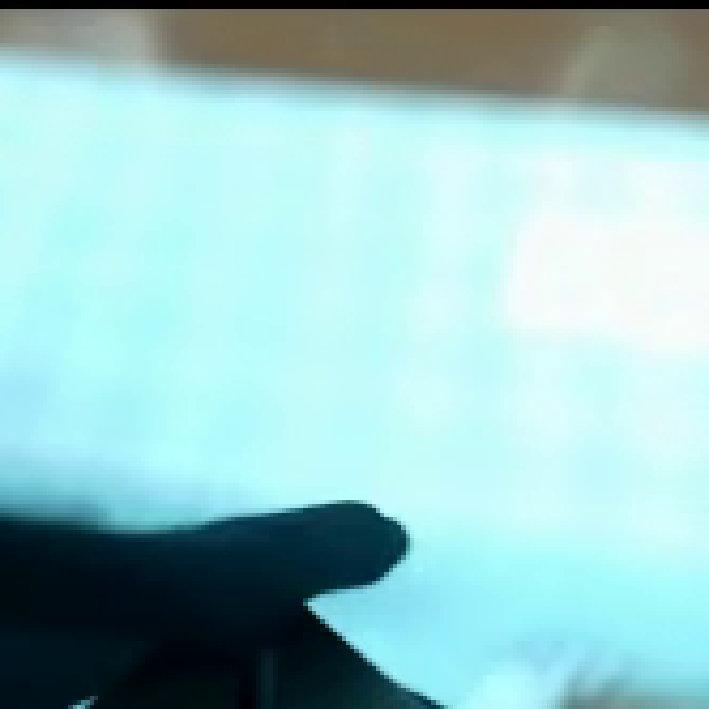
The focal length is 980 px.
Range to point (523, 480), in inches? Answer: ~24.8 in
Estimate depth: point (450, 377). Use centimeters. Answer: ~66.8 cm
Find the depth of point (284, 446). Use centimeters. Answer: ~63.9 cm
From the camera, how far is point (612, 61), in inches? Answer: ~30.0 in
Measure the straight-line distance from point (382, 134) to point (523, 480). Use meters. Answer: ~0.293 m
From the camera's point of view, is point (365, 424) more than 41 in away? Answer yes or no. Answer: no
